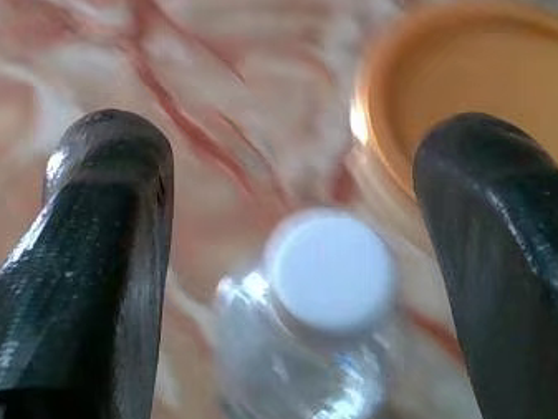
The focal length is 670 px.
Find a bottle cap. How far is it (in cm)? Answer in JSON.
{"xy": [330, 270], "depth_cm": 13.8}
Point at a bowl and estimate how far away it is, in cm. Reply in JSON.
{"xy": [509, 95], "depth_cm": 28.3}
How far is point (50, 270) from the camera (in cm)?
6.2
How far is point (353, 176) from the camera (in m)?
0.311
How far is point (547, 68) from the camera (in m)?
0.292
